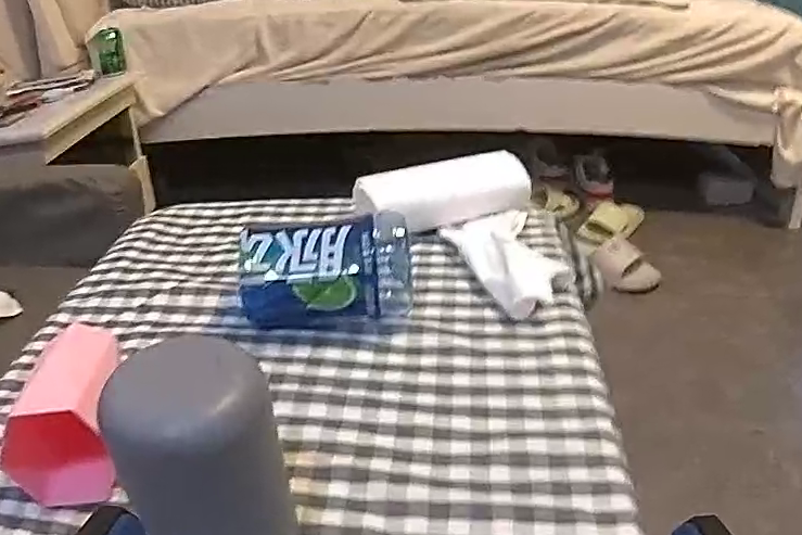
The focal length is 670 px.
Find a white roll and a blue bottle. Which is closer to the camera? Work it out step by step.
White roll: at (461, 188), depth: about 54.0 cm
Blue bottle: at (329, 271), depth: about 41.2 cm
Compare the depths: 41.2 < 54.0
Answer: blue bottle
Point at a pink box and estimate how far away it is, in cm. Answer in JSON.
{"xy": [51, 448], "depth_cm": 29.7}
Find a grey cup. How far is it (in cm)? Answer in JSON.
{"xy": [183, 414], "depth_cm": 22.8}
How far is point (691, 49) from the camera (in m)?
1.462
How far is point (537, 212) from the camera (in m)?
0.581
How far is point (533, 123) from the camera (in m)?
1.601
